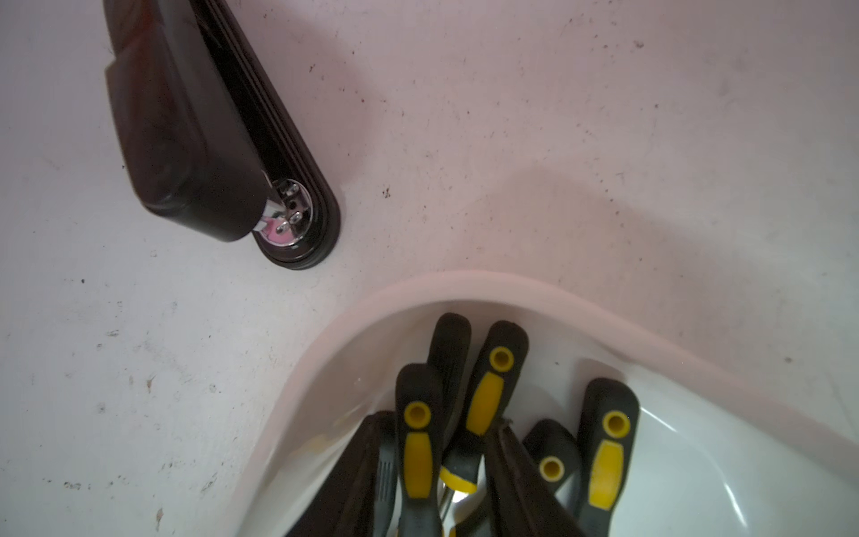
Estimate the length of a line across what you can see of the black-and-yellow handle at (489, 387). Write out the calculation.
Physical size ~ 6.0 cm
Edges: (452, 488), (514, 323)
Size in the image = sqrt((514 - 452)**2 + (488 - 323)**2) = 176 px
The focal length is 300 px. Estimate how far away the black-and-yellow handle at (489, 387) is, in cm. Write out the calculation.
Depth = focal length * physical size / size in the image = 300 * 6.0 / 176 = 10.2 cm
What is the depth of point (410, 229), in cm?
13.5
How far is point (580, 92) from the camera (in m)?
0.12
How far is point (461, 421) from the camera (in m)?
0.11
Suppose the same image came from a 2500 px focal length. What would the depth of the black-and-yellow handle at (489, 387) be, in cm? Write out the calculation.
Depth = focal length * physical size / size in the image = 2500 * 6.0 / 176 = 85.2 cm
